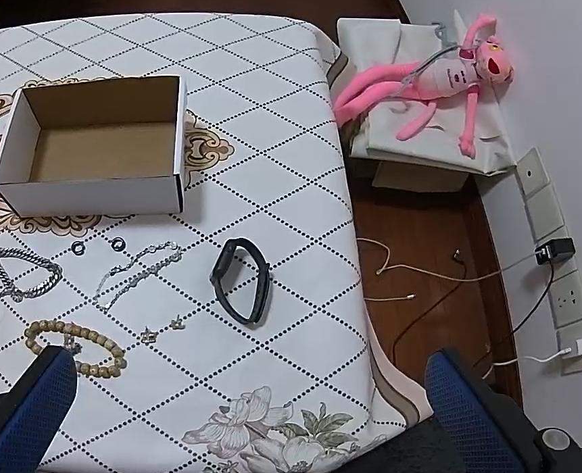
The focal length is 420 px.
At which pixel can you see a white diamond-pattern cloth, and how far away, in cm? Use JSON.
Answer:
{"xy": [255, 177], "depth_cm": 42.2}

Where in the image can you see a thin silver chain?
(140, 271)

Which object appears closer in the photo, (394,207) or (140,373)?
(140,373)

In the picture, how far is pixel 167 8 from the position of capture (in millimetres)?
1132

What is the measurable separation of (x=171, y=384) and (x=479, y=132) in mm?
784

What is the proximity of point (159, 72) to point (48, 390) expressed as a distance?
0.454 metres

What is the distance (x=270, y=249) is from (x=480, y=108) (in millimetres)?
667

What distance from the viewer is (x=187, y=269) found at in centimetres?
37.2

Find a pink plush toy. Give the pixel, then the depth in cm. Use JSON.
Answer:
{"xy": [437, 82], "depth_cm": 81.8}

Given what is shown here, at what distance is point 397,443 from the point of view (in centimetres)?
35.9

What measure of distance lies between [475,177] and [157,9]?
105.0 cm

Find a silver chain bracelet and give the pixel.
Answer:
(26, 271)

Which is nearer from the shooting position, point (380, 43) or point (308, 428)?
point (308, 428)

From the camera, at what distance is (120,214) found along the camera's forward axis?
38.0cm

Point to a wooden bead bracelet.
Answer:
(79,346)

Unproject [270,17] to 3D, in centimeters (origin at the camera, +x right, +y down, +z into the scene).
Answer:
(-2.4, -31.1, 53.4)

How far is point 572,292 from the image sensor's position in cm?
62.6

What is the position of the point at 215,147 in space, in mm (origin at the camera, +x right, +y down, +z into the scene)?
(-79, -94, 430)

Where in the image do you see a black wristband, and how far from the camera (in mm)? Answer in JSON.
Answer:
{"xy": [243, 278], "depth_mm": 378}

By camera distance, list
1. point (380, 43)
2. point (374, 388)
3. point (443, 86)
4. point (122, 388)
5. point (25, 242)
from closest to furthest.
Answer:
point (122, 388), point (25, 242), point (374, 388), point (443, 86), point (380, 43)

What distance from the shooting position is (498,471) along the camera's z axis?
0.070 m

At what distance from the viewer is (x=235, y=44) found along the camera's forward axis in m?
0.498

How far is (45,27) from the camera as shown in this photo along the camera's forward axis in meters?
0.468
